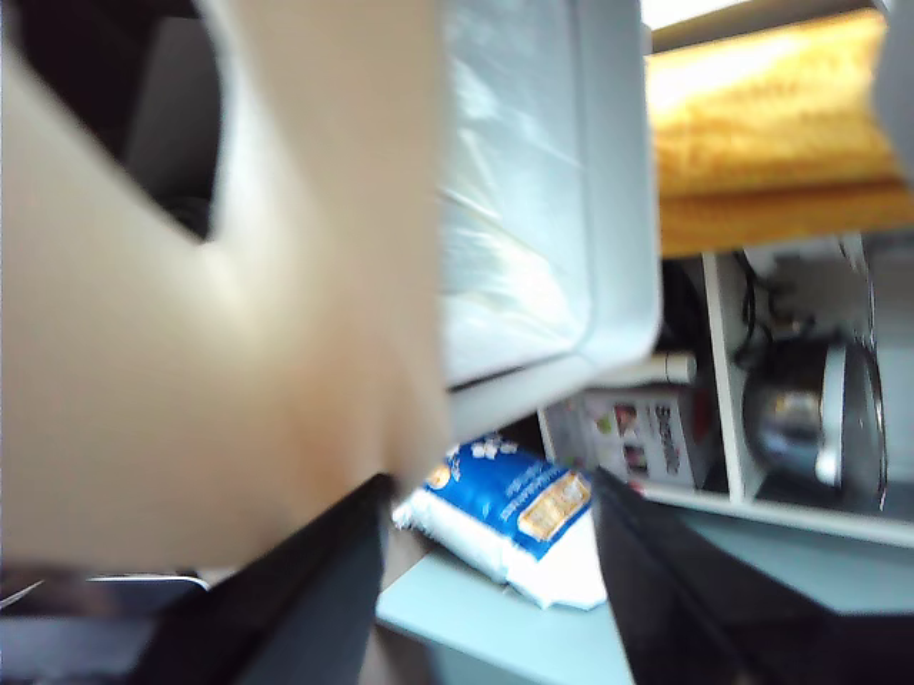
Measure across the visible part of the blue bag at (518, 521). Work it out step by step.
Physical size ≈ 21.2 cm
Opposite edges: (488, 576), (551, 463)
Size in the image = sqrt((551 - 488)^2 + (576 - 463)^2) = 129 px
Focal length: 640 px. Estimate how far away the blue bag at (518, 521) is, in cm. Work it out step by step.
Depth = focal length * physical size / size in the image = 640 * 21.2 / 129 = 105.2 cm
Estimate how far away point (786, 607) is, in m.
0.077
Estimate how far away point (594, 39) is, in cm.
27.4
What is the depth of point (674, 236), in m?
0.569
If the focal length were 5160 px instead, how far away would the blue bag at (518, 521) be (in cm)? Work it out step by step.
Depth = focal length * physical size / size in the image = 5160 * 21.2 / 129 = 848.0 cm
